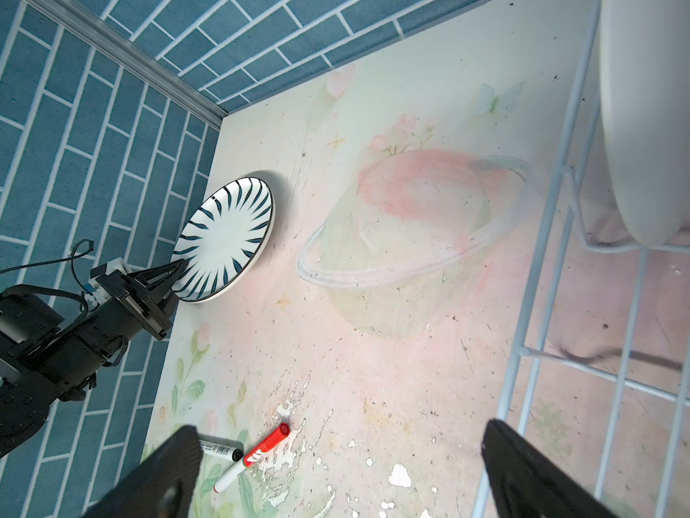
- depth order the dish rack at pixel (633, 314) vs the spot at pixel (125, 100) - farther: spot at pixel (125, 100)
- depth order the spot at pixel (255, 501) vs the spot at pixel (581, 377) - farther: spot at pixel (255, 501)
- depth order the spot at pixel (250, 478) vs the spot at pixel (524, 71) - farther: spot at pixel (250, 478)
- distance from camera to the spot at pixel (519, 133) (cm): 27.9
